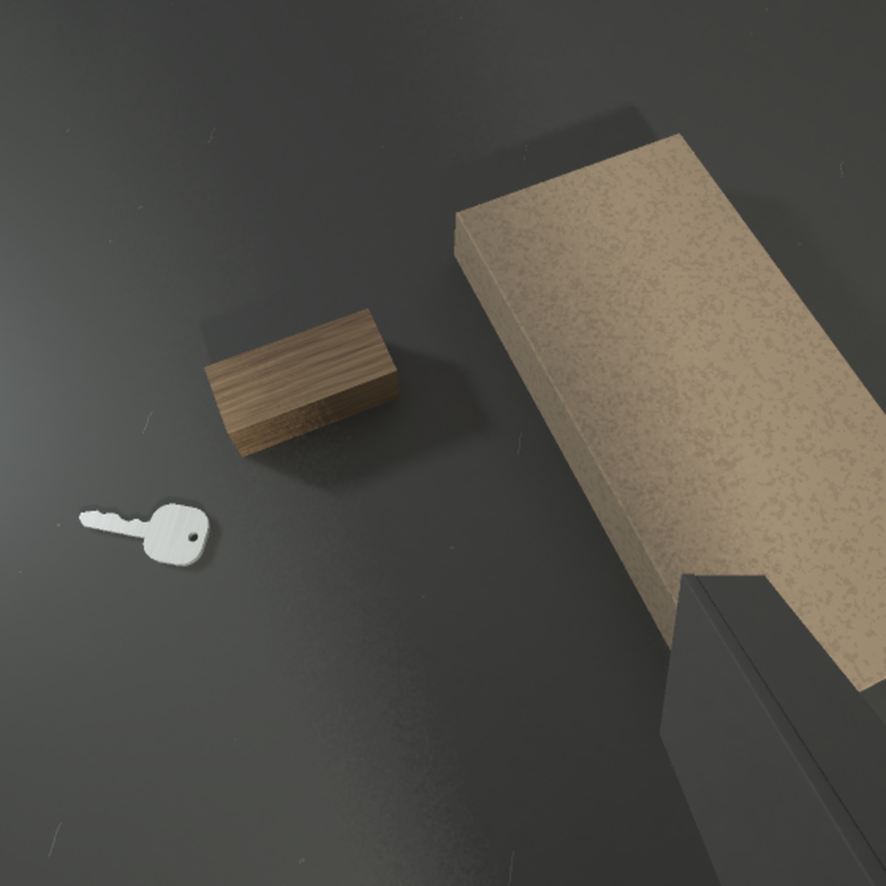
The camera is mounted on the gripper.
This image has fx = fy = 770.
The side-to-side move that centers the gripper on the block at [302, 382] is 1.5 inches left.
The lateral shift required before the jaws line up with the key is 3.7 inches left.
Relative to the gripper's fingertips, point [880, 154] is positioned 9.3 inches right, 2.0 inches up and 13.2 inches forward.
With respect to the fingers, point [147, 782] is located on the left.
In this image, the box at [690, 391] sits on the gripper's right.
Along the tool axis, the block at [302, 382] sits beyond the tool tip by 8.8 inches.
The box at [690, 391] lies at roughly 11.6 inches from the camera.
